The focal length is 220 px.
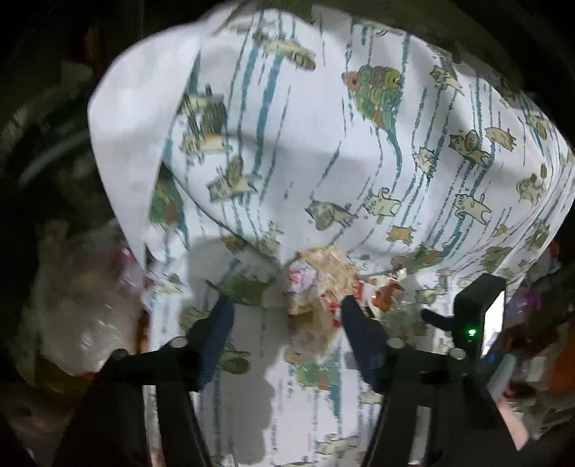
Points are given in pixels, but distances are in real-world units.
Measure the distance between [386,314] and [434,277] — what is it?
0.118 metres

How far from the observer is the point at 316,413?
19.2 cm

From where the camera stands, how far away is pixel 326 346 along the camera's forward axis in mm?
183

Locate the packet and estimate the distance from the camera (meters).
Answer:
[391,298], 0.254 meters

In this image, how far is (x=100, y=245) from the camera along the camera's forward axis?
23.7 cm

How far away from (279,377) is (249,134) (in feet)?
0.770

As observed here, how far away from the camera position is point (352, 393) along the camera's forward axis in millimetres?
210

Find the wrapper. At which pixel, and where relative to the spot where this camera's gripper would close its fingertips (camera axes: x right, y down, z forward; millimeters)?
(316,283), offset (25, 1, 55)

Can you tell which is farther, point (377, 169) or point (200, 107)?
point (377, 169)

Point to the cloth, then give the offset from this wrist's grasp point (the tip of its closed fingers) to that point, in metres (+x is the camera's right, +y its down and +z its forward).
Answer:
[287, 143], offset (0.001, -0.109, 0.025)

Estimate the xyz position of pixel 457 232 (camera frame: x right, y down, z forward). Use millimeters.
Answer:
(207, -11, 211)

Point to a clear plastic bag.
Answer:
(83,294)

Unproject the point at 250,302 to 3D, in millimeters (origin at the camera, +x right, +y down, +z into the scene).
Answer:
(-40, 66, 233)

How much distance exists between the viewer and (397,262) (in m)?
0.264

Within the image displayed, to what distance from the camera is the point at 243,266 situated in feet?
0.755

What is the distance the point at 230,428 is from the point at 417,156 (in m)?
0.356

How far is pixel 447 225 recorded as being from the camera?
0.219 metres

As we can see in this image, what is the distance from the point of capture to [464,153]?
165 mm

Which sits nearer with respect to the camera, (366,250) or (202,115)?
(202,115)

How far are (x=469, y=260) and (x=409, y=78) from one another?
0.268 m

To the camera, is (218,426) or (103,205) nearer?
(218,426)
